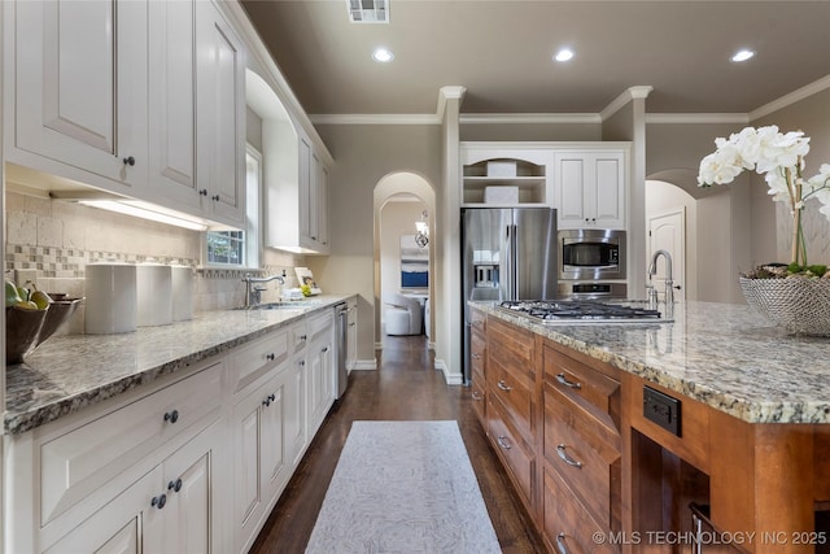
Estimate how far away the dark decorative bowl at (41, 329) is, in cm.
84.4
